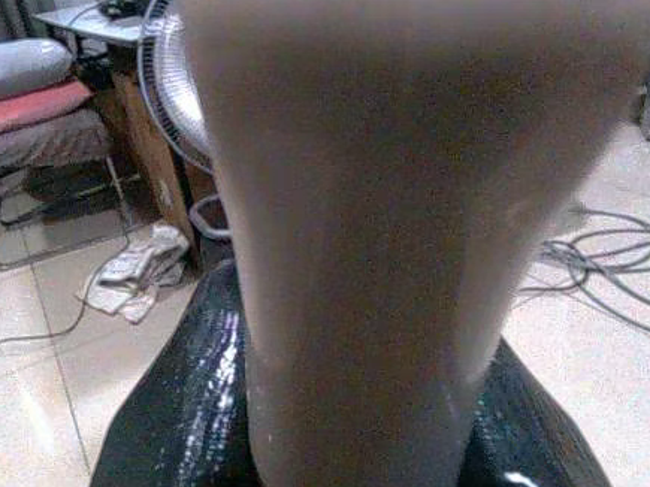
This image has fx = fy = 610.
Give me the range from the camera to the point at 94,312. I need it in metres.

about 1.459m

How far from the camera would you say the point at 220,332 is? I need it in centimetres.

about 6.5cm

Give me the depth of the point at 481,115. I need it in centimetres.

about 5.6cm

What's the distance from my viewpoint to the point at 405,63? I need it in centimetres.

about 5.3cm

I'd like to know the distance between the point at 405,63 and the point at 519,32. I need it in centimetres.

about 1.0cm

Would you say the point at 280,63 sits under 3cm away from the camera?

no

